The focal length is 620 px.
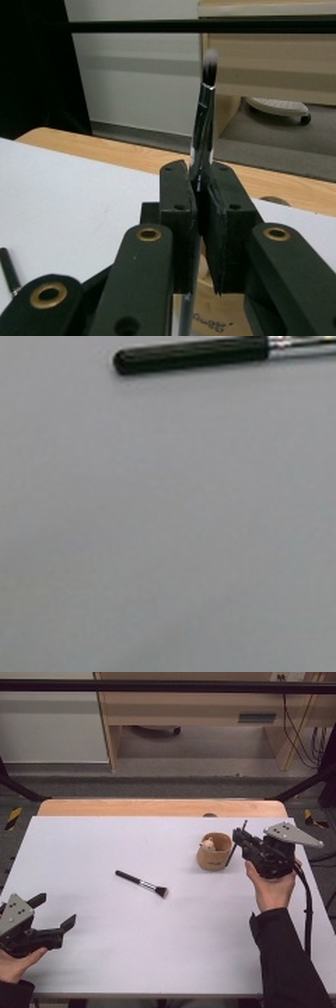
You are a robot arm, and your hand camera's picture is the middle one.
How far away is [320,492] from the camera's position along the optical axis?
244 millimetres

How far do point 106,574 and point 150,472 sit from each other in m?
0.05

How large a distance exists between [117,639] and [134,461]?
80 millimetres

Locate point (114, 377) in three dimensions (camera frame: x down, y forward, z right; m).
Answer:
(-0.061, 0.290, -0.026)

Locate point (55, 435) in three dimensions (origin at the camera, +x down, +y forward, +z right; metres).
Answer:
(-0.029, 0.261, -0.049)

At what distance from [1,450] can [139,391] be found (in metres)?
0.07

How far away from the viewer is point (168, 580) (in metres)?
0.21

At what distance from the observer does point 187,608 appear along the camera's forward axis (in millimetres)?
208

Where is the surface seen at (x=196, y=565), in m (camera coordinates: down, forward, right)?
(0.021, 0.220, 0.009)

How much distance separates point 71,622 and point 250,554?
0.219ft

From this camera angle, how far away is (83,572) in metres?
0.22

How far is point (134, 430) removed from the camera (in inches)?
10.43

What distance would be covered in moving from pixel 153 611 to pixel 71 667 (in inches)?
1.28

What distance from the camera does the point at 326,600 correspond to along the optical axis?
213 mm

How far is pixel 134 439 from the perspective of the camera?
26.1 centimetres

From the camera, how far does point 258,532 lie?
23.0 centimetres

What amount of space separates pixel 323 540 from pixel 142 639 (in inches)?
2.98

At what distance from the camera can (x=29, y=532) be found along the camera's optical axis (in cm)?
22.6
